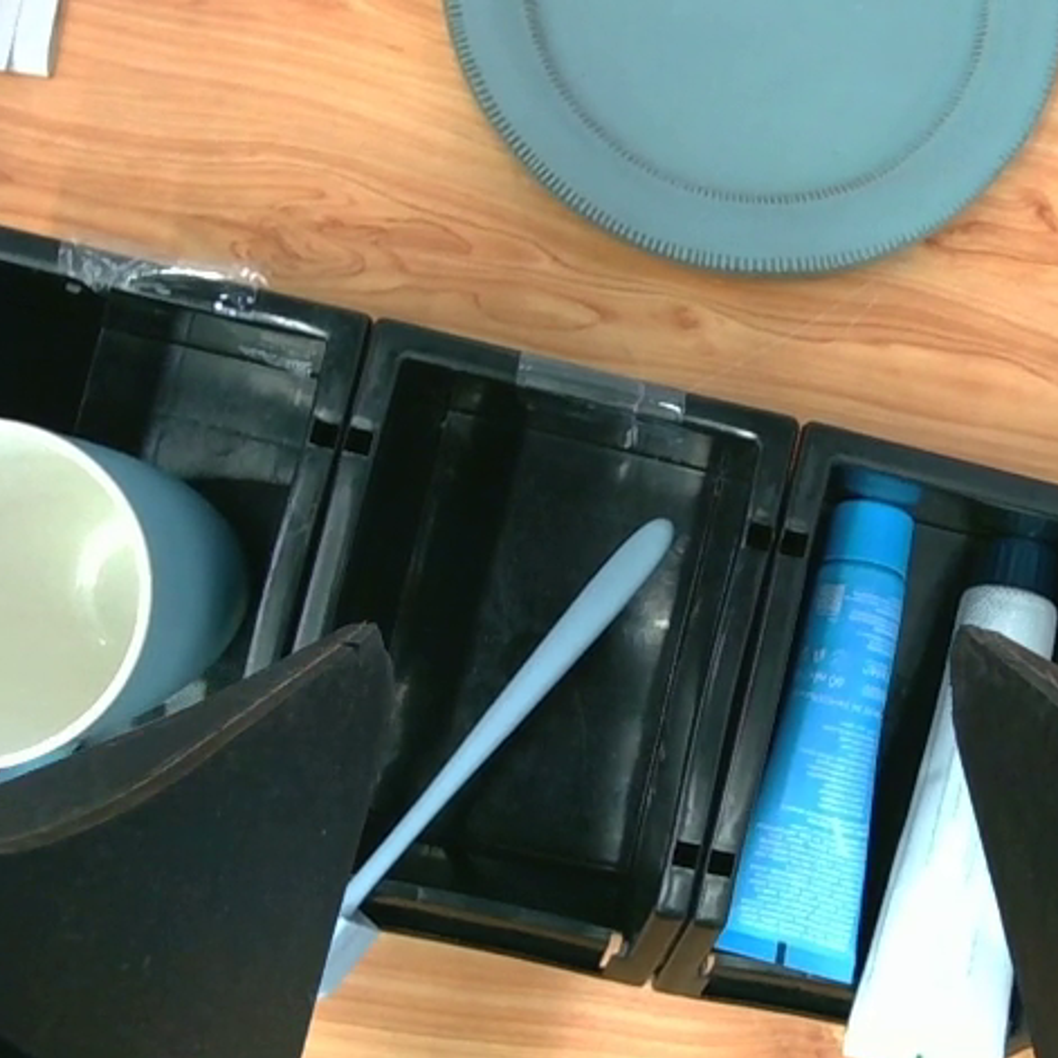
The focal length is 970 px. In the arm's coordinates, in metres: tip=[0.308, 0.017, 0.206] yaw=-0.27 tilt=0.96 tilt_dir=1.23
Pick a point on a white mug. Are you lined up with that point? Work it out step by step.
White mug: pixel (19, 582)
Where the gripper would land if it went straight down: (612, 630)
Offset right in the image ≈ -0.157 m
Offset up in the image ≈ 0.015 m
Image right, in the arm's axes = (cos(yaw), sin(yaw)) = (cos(-0.27), sin(-0.27)) = (0.964, -0.267)
Image up, in the arm's axes = (-sin(yaw), cos(yaw)) = (0.267, 0.964)
Move = offset right · image right + offset up · image up = -0.157 · (0.964, -0.267) + 0.015 · (0.267, 0.964) = (-0.147, 0.056) m
New position = tip + move = (0.308, 0.017) + (-0.147, 0.056) = (0.161, 0.073) m
Length of the move = √((-0.147)² + 0.056²) = 0.157 m
Lined up (within 0.02 m)? 0.157 ≥ 0.02, so no
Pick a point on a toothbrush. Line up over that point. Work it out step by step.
Toothbrush: pixel (625, 571)
Where the gripper would land if it went straight down: (612, 630)
Offset right in the image ≈ 0.004 m
Offset up in the image ≈ 0.020 m
Image right, in the arm's axes = (cos(yaw), sin(yaw)) = (cos(-0.27), sin(-0.27)) = (0.964, -0.267)
Image up, in the arm's axes = (-sin(yaw), cos(yaw)) = (0.267, 0.964)
Move = offset right · image right + offset up · image up = 0.004 · (0.964, -0.267) + 0.020 · (0.267, 0.964) = (0.009, 0.018) m
New position = tip + move = (0.308, 0.017) + (0.009, 0.018) = (0.317, 0.035) m
Length of the move = √(0.009² + 0.018²) = 0.02012 m
Lined up before moving (within 0.02 m)? 0.02012 ≥ 0.02, so no
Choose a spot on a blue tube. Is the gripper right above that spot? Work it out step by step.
Blue tube: pixel (805, 852)
Where the gripper would land if it went straight down: (612, 630)
Offset right in the image ≈ 0.058 m
Offset up in the image ≈ -0.069 m
Image right, in the arm's axes = (cos(yaw), sin(yaw)) = (cos(-0.27), sin(-0.27)) = (0.964, -0.267)
Image up, in the arm's axes = (-sin(yaw), cos(yaw)) = (0.267, 0.964)
Move = offset right · image right + offset up · image up = 0.058 · (0.964, -0.267) + (-0.069) · (0.267, 0.964) = (0.037, -0.082) m
New position = tip + move = (0.308, 0.017) + (0.037, -0.082) = (0.345, -0.065) m
Length of the move = √(0.037² + (-0.082)²) = 0.090 m
Lined up (within 0.02 m)? 0.090 ≥ 0.02, so no
